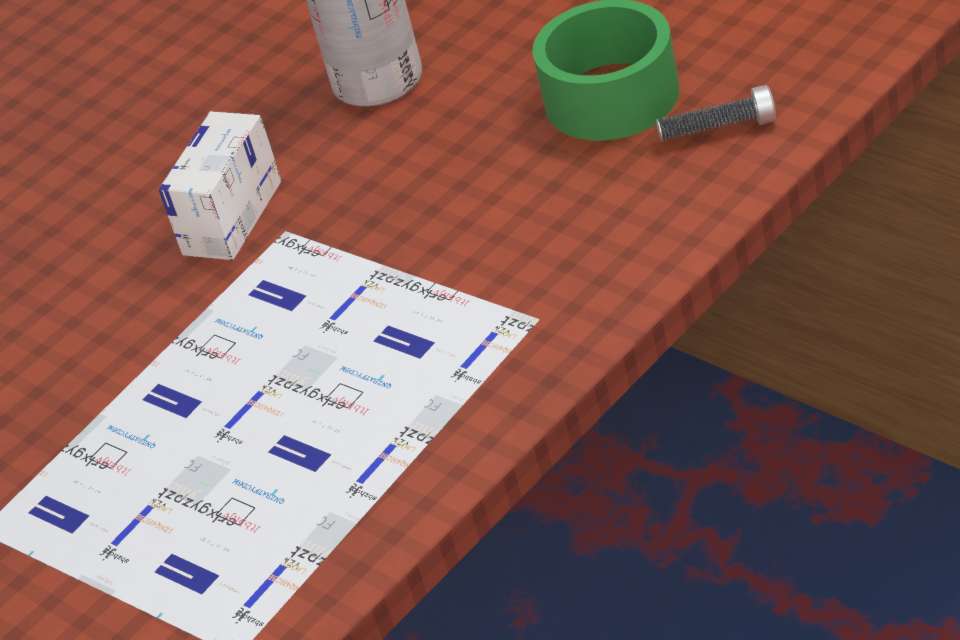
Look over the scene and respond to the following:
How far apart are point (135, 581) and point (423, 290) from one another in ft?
0.898

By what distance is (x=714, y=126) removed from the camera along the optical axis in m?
1.556

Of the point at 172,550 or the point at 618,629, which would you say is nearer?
the point at 172,550

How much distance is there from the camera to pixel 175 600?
1.348m

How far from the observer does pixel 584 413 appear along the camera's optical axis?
1415 mm

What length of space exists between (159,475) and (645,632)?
85.3cm

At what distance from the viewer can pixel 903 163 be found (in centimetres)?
202.9

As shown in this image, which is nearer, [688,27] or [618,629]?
[688,27]

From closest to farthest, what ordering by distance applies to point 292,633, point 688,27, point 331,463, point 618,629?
1. point 292,633
2. point 331,463
3. point 688,27
4. point 618,629

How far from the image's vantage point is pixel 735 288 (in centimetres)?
231.2

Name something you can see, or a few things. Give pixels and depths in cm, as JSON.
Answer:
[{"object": "bolt", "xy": [721, 115], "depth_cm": 155.0}]

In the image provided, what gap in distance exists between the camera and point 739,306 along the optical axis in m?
2.327

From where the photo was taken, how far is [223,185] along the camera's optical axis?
154.1 centimetres

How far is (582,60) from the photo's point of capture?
64.36 inches

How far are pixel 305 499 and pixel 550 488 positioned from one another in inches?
38.18

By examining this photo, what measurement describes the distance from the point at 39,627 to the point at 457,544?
0.244 m

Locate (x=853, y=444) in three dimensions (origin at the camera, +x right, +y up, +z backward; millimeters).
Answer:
(364, -121, -2304)

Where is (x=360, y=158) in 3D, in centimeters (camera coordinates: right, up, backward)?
(-8.2, 11.1, -161.9)
